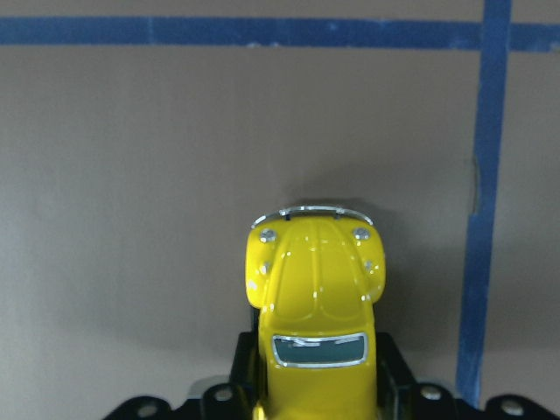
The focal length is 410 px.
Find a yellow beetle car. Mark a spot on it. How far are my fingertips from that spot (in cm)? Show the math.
Where the fingertips would meet: at (313, 357), depth ≈ 16.0 cm
Yellow beetle car: at (316, 266), depth ≈ 13.1 cm
Forward = object depth - fingertip depth = 13.1 - 16.0 = -2.9 cm
Right of the fingertips ≈ -0.1 cm
Down from the fingertips ≈ -4.0 cm
Total distance = √(forward² + right² + down²) = √((-2.9)² + (-0.1)² + (-4.0)²) = 4.9 cm
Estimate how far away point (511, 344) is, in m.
0.160
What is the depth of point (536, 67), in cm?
14.6
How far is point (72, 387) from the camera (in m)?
0.163
